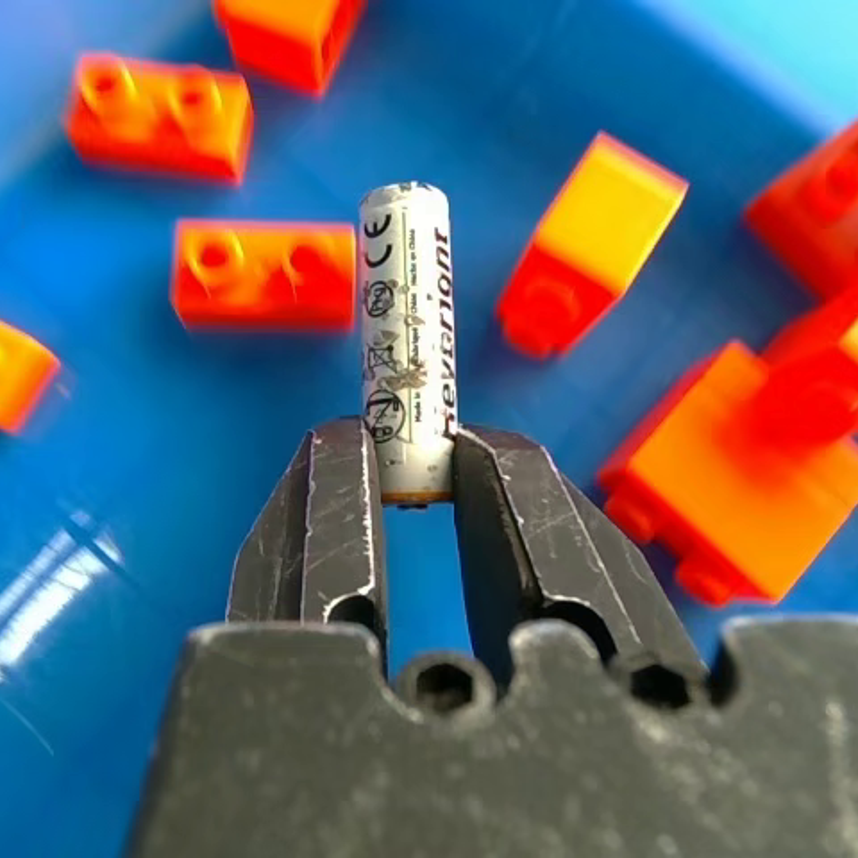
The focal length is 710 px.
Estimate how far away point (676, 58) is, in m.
0.137
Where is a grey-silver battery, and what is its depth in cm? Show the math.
Pixel: (404, 329)
Opposite edges: (401, 183), (415, 504)
Size in pixels = sqrt((415 - 401)^2 + (504 - 183)^2) = 321 px
Actual size ≈ 4.8 cm
Distance = focal length * actual size / size in pixels = 710 * 4.8 / 321 = 10.6 cm
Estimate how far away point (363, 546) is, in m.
0.072
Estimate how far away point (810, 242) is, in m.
0.122
